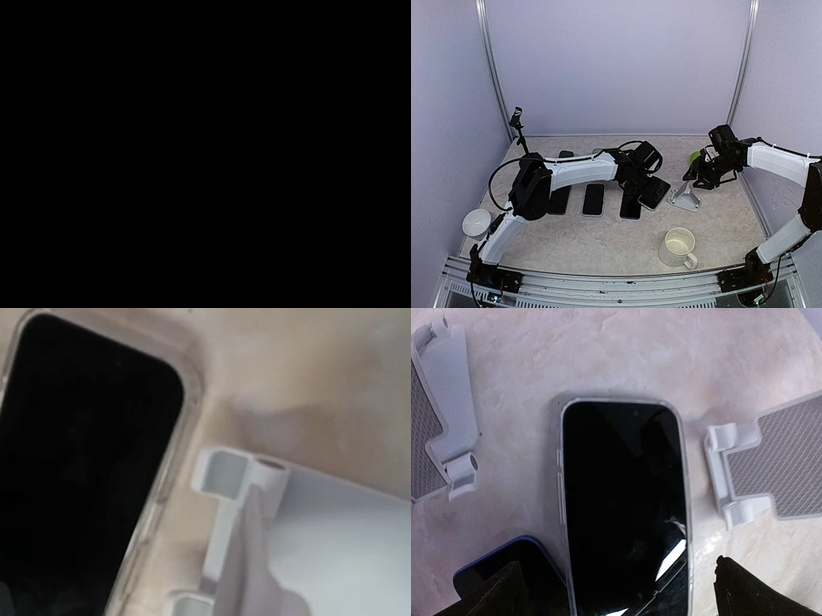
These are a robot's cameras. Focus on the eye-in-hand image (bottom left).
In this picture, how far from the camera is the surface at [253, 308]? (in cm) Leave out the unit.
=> 18.9
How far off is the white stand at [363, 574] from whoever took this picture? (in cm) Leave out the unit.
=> 18.4
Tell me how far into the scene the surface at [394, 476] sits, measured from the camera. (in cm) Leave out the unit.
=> 17.6
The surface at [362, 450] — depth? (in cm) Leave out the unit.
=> 18.0
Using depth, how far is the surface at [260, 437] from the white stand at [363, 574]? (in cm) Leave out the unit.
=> 5.4
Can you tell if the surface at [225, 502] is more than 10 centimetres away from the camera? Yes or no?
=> Yes.
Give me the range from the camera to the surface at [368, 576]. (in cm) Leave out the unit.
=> 18.3
